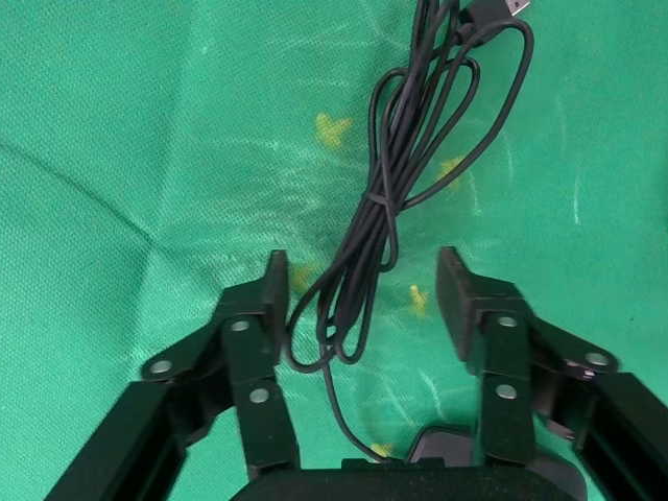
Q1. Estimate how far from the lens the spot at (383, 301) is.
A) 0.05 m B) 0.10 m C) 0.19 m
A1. C)

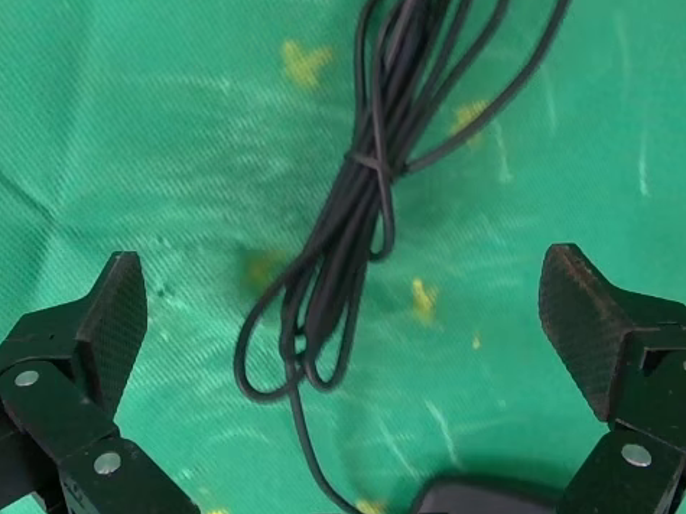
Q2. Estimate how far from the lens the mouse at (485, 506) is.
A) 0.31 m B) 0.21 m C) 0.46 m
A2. B)

